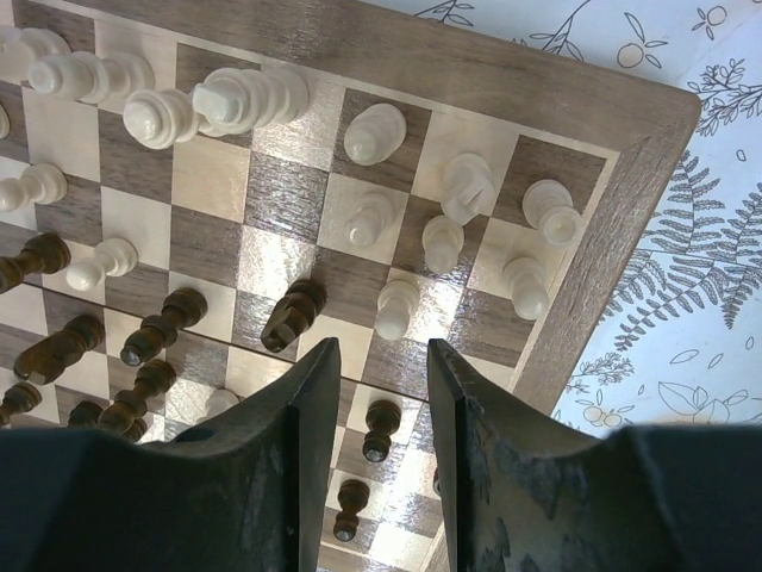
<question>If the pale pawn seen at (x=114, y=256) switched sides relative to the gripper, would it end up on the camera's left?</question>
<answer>No</answer>
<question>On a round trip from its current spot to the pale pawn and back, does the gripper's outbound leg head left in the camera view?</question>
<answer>Yes</answer>
